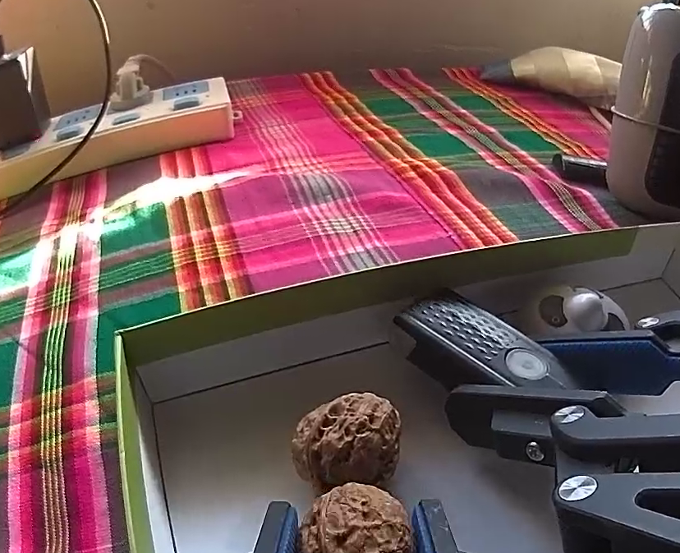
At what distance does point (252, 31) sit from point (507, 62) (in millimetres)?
250

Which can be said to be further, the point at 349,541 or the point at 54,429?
the point at 54,429

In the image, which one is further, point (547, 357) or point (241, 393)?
point (241, 393)

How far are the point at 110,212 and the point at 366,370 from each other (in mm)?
178

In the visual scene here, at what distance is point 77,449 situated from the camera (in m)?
0.146

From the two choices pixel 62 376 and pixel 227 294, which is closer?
pixel 62 376

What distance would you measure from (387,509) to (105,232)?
0.690 ft

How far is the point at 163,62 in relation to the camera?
0.461 metres

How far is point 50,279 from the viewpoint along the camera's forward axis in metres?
0.219

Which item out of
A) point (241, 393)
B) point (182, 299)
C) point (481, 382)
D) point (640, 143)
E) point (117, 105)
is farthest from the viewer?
point (117, 105)

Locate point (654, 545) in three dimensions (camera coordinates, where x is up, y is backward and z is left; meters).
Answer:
(-0.037, -0.056, -0.047)

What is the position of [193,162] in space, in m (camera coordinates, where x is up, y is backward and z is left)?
(0.074, -0.301, 0.090)

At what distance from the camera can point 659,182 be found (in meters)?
0.246

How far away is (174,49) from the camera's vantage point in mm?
458

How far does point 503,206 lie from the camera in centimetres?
26.4

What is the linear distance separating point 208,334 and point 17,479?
0.280 ft

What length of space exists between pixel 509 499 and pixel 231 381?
0.098 metres

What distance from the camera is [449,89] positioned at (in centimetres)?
43.1

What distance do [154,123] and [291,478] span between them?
25.6 centimetres

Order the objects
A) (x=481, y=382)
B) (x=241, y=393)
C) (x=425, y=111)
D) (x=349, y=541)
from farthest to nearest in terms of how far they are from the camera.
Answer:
1. (x=425, y=111)
2. (x=241, y=393)
3. (x=481, y=382)
4. (x=349, y=541)

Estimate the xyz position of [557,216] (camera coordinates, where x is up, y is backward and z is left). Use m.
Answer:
(0.037, -0.261, -0.118)

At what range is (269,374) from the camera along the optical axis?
0.554 feet

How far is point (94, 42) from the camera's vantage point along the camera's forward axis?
16.81 inches
